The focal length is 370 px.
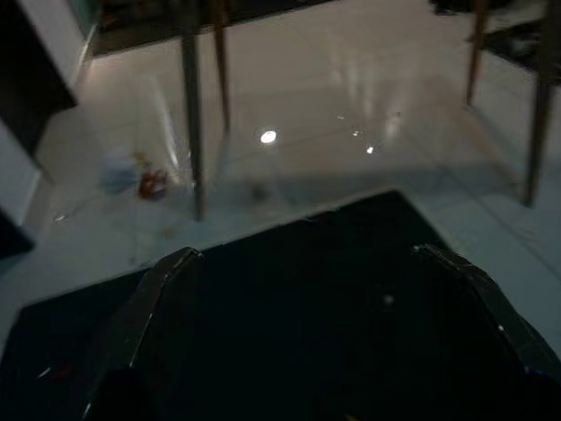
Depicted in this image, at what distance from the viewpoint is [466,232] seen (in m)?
1.103

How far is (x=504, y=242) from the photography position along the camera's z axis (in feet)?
3.469

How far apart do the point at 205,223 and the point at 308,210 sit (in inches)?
14.22

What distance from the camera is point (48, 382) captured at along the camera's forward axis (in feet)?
3.076

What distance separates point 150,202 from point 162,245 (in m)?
0.248

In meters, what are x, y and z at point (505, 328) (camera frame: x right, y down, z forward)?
(0.045, 0.023, 0.072)

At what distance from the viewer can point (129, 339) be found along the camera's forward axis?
0.232ft

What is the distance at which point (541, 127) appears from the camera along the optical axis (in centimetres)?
100.7

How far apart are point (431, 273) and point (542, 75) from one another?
3.684 feet

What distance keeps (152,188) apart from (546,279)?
1310 mm

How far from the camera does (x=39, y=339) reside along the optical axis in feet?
3.370

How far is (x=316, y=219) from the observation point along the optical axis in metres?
1.224

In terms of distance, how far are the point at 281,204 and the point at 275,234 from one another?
0.489 feet

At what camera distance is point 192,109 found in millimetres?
1058

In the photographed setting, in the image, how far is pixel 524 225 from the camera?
109.4 centimetres

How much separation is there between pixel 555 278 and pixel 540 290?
0.059 metres

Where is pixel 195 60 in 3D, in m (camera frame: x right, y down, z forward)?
(-0.226, -0.399, 0.982)

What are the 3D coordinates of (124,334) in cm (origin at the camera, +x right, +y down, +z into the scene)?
(-3.0, 2.4, 7.2)
